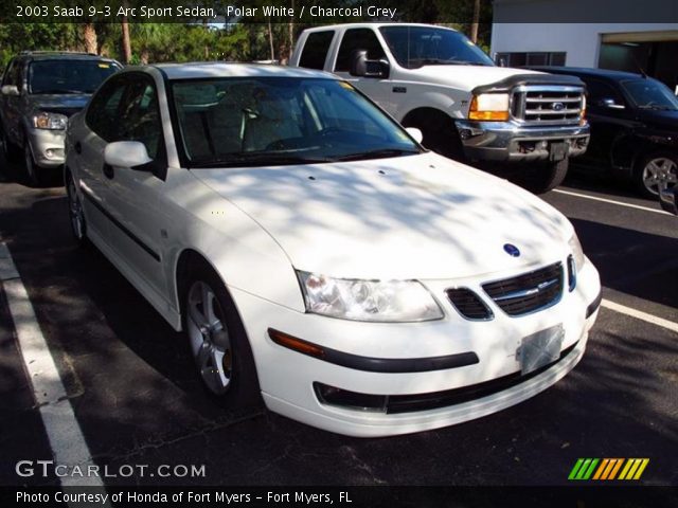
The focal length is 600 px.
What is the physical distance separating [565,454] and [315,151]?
2.09 metres

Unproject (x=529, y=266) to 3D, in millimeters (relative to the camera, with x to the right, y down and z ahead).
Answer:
(835, 53, 2635)

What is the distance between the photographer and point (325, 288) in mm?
2373

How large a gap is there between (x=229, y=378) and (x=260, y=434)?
30 centimetres

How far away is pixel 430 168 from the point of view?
3.63 m

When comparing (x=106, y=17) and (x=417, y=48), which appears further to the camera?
(x=106, y=17)

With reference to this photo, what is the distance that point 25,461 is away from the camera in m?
2.59

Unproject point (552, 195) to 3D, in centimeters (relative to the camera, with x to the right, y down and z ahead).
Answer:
(282, -78, 794)

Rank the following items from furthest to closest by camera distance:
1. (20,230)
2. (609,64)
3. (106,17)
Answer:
1. (106,17)
2. (609,64)
3. (20,230)

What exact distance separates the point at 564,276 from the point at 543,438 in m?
0.76

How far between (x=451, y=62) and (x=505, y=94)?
1.23 metres

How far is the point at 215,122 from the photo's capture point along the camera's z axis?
3.49m

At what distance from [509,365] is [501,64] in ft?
26.8

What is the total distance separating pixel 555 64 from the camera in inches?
823

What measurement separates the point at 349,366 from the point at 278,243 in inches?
23.3

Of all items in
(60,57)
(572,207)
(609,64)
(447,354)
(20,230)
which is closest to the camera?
(447,354)

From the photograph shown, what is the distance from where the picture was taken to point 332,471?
8.45ft

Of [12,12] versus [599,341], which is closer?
[599,341]

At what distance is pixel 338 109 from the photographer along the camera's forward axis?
4.05 meters

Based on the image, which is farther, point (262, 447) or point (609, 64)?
point (609, 64)

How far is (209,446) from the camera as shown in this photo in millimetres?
2705

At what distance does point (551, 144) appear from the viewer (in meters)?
6.76

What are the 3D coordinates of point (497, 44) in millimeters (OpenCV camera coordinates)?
(6020, -7953, 22812)
